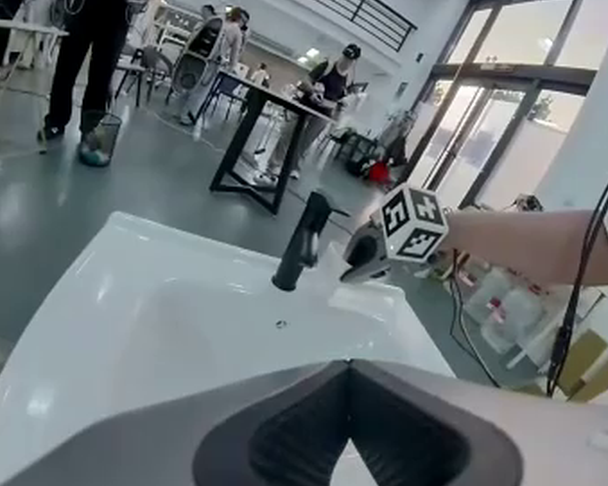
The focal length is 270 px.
The point at column 581, row 99 is how far from the camera (feet)? Round it. Leave out the unit.

5

Which of these two is further from the camera: the point at column 124, row 343, the point at column 384, row 56?

point at column 384, row 56

What's the depth to the point at column 445, row 45 (feet)? Round it. Leave out the unit.

13

